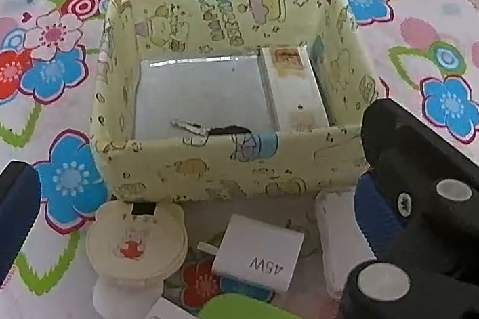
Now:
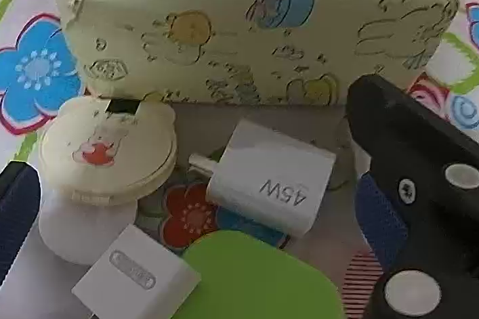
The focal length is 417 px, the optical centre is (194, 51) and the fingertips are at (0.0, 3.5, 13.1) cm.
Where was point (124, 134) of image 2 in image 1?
[148, 232]
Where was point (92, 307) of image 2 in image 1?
out of view
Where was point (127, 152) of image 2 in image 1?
[152, 246]
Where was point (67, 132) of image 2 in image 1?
[105, 234]
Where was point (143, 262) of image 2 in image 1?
out of view
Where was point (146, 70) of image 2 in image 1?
[160, 186]
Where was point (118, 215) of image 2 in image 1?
[150, 290]
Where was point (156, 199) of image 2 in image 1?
[176, 275]
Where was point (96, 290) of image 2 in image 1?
out of view
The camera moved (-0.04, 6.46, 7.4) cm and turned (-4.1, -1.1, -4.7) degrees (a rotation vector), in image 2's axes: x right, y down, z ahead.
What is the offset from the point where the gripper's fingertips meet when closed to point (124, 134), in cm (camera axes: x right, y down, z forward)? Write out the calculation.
In image 1: (148, 232)
Lens distortion: too large to triangulate
Depth by eye ≈ 21.9 cm
Right of the camera ≈ -3.8 cm
Down from the camera ≈ 4.5 cm
Offset = (right, down, depth) - fingertips = (-3.8, 4.5, 21.9) - (0.0, 3.5, 13.1) = (-3.8, 1.0, 8.8) cm
Between the fingers? no
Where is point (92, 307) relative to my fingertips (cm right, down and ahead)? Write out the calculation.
In image 1: out of view, so can't triangulate
Depth by eye ≈ 15.6 cm
Right of the camera ≈ -4.6 cm
Down from the camera ≈ 11.4 cm
Offset = (right, down, depth) - fingertips = (-4.6, 11.4, 15.6) - (0.0, 3.5, 13.1) = (-4.6, 7.9, 2.5) cm
Between the fingers? no
